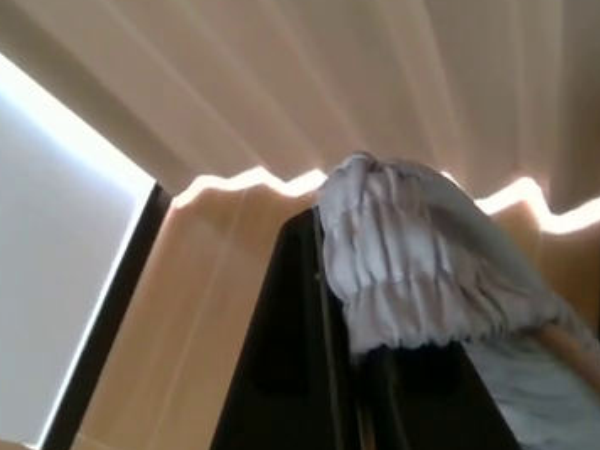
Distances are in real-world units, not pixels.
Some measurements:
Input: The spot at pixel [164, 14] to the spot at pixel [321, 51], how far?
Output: 0.29 meters.
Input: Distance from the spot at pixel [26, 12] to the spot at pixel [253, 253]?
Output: 0.76 meters.
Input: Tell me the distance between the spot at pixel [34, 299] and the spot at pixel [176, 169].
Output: 0.54 meters.
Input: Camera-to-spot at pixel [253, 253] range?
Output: 1.49 meters.
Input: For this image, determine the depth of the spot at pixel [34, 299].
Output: 1.36 meters.
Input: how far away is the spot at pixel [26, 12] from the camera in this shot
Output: 1.13 meters.
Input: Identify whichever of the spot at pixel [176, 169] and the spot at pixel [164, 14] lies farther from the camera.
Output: The spot at pixel [176, 169].
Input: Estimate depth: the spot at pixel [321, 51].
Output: 0.98 meters.
